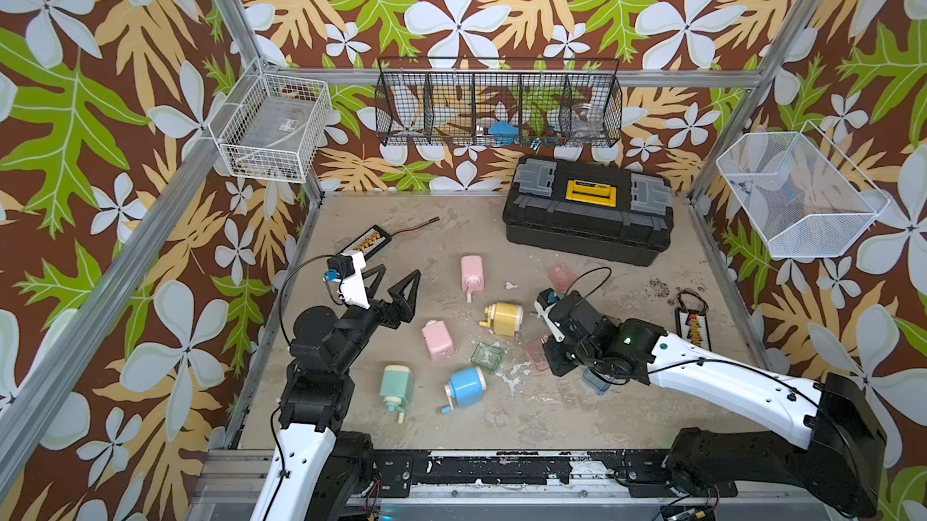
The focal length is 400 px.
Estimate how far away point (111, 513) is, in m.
0.566
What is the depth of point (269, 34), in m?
0.888
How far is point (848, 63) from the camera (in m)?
0.733
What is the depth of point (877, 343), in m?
0.665
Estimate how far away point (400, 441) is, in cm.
79.9
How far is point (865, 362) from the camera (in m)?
0.693
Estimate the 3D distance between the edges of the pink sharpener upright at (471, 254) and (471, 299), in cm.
11.4
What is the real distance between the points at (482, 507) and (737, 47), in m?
1.112
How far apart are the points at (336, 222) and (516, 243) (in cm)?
53.8
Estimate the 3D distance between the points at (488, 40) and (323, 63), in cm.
39.5
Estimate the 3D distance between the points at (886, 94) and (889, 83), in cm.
1.7
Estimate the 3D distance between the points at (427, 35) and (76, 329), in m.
0.789
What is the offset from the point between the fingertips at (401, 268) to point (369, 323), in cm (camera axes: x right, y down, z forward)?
-3.2, 8.0, -8.4
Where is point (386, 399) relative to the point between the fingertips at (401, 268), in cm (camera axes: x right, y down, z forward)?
-4.6, 26.6, 7.5
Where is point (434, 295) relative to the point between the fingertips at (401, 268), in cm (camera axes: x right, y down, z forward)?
2.0, 9.4, 29.9
